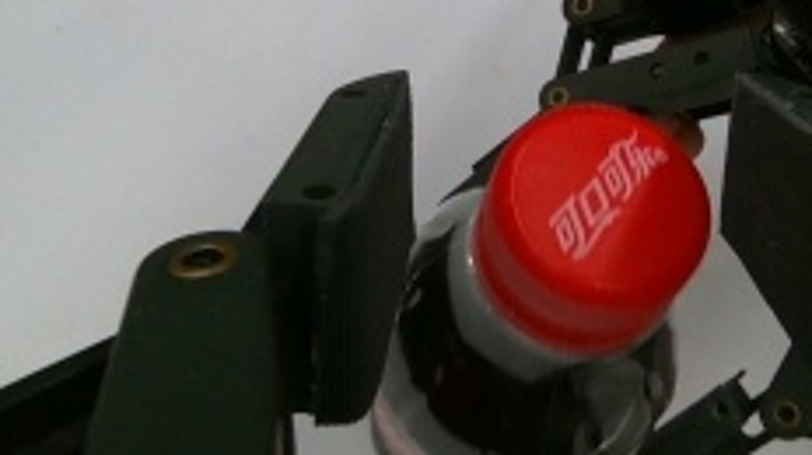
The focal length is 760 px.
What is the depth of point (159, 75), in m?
0.302
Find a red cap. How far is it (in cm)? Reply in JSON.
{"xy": [593, 222], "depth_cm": 10.3}
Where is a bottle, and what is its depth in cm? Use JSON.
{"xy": [526, 390], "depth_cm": 12.6}
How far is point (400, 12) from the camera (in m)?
0.340
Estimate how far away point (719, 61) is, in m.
0.164
